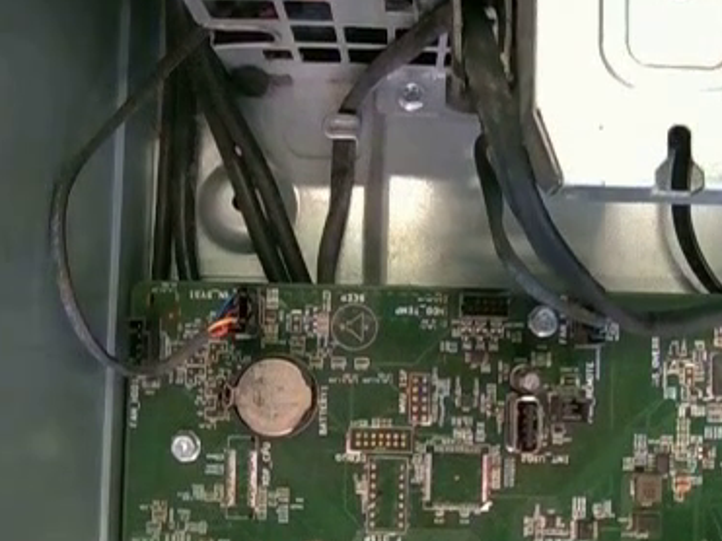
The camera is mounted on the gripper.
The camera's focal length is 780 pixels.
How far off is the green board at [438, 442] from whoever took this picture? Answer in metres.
0.202 metres.

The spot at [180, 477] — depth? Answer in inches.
8.1 inches.

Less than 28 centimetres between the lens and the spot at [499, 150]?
Yes.

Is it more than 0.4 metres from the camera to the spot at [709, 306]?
No.

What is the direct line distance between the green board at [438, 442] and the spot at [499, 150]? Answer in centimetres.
9.1 centimetres.

